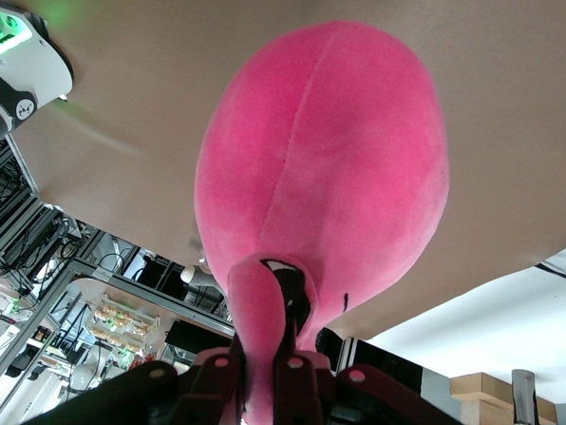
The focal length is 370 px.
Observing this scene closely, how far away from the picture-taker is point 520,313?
33.68 inches

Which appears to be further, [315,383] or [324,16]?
[324,16]

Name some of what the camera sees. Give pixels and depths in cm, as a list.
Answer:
- stalk (259,360): 12.8 cm

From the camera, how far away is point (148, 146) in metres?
0.78

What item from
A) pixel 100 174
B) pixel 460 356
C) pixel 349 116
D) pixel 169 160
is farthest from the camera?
pixel 460 356

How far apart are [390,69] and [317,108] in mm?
50

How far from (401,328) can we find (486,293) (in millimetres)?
345

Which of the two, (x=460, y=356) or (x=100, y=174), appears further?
(x=460, y=356)

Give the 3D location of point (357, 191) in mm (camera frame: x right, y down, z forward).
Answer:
(35, -10, 172)

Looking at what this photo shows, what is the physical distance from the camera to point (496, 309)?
872 mm

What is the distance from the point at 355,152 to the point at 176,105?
0.56 m

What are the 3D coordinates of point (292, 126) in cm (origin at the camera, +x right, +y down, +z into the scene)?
(0.4, -4.0, 17.2)

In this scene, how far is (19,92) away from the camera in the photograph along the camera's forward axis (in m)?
0.62

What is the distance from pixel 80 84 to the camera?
27.49 inches

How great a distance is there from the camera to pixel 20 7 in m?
0.60

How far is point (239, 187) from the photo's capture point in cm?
17.6

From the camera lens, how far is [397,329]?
3.688 feet

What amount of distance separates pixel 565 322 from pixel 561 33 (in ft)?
2.35
